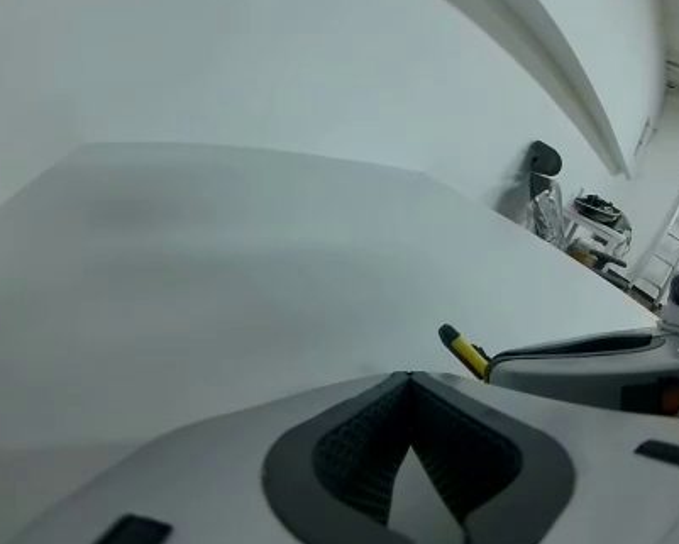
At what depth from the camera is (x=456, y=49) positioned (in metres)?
0.605

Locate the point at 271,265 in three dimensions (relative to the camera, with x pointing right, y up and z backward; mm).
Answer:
(-65, 6, -252)

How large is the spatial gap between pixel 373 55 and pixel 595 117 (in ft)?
5.887

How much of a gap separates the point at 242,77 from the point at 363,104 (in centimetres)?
32.9

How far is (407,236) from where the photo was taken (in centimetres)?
36.0

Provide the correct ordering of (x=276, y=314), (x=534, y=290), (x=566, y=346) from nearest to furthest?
1. (x=566, y=346)
2. (x=276, y=314)
3. (x=534, y=290)

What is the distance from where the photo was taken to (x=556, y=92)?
83.5 centimetres

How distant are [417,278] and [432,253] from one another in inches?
3.06

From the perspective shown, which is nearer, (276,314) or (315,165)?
(276,314)

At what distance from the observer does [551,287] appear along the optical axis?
30.3cm

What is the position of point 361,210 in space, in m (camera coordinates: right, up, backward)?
(0.034, 0.099, -0.406)

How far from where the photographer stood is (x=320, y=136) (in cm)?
66.3

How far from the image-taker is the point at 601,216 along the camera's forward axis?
1.200m

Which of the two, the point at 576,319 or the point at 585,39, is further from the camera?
the point at 585,39

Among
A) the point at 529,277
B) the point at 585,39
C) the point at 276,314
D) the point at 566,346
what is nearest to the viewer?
the point at 566,346

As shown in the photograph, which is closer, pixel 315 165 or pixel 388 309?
pixel 388 309

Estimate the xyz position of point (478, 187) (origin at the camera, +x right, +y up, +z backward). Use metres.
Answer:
(0.636, 0.399, -1.027)

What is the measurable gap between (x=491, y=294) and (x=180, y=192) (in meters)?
0.438

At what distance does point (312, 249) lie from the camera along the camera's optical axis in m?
0.287

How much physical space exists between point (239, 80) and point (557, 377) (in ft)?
2.408

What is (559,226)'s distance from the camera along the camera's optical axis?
41.95 inches

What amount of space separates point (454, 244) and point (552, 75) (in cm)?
133.1

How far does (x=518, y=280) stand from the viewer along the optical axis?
30.3 centimetres
